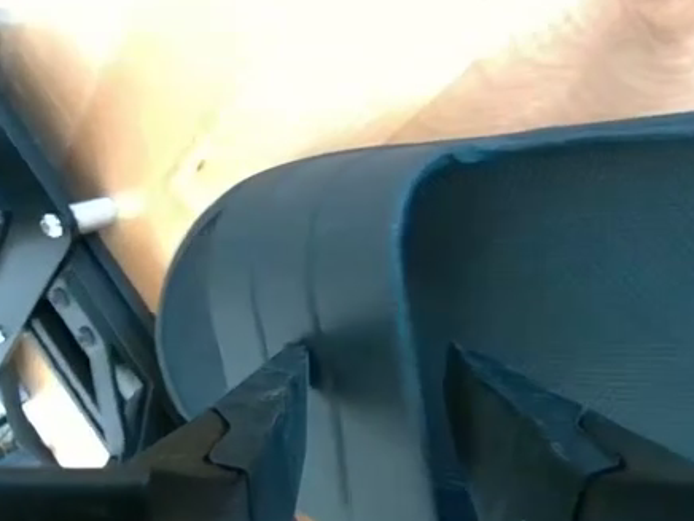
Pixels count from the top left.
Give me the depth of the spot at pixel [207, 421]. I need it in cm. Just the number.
6.6
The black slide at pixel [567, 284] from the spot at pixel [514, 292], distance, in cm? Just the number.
1.2
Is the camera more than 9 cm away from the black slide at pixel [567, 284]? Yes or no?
Yes
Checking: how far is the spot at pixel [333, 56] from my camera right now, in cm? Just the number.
14.3
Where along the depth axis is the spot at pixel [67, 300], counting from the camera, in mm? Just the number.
199
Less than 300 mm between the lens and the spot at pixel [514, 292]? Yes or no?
Yes
